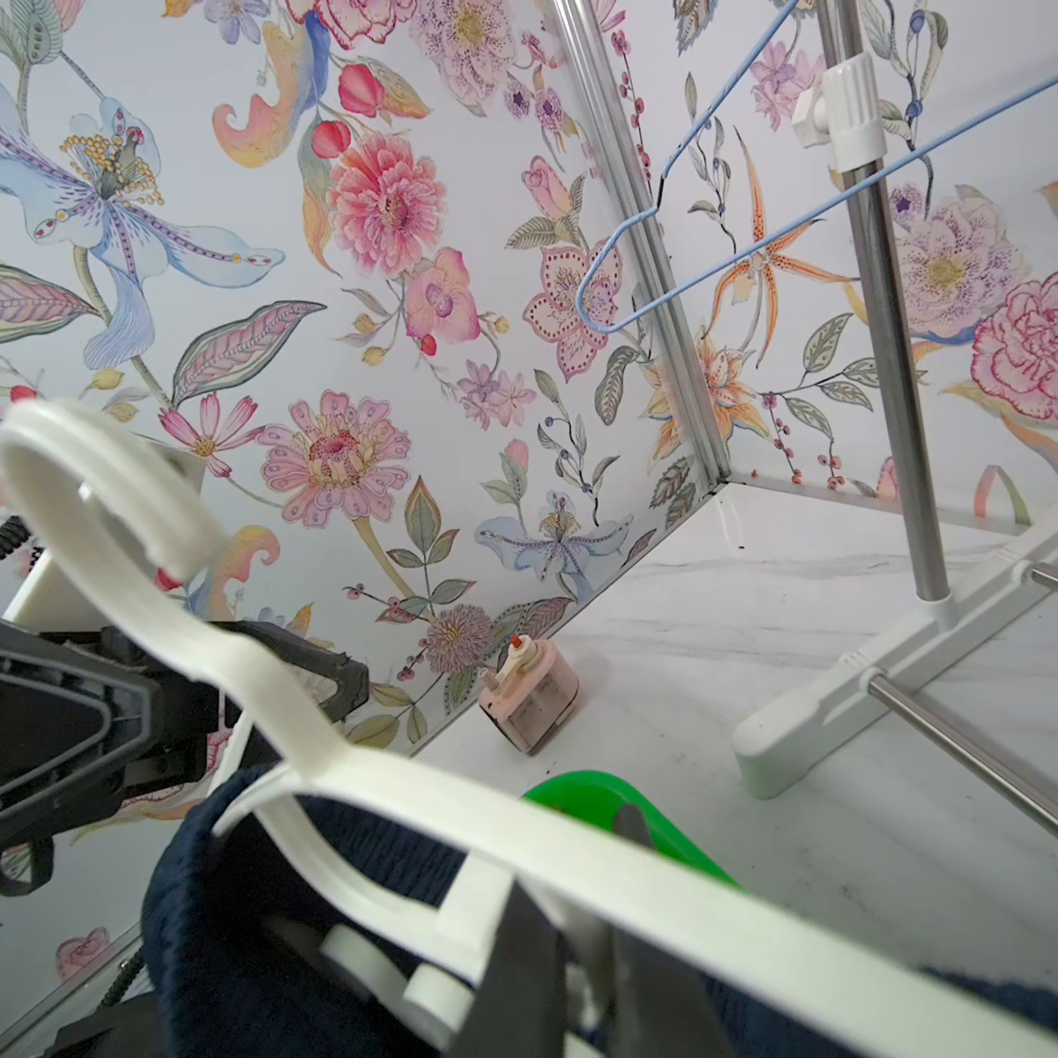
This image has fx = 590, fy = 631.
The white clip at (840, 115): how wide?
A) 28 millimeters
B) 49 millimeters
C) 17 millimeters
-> B) 49 millimeters
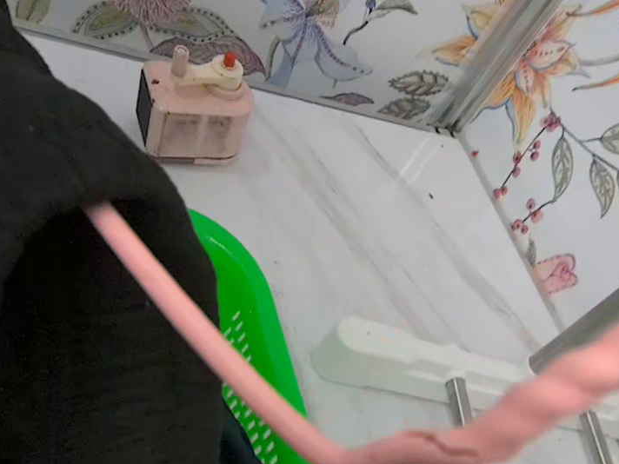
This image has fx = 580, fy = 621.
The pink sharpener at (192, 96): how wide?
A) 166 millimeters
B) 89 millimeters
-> B) 89 millimeters
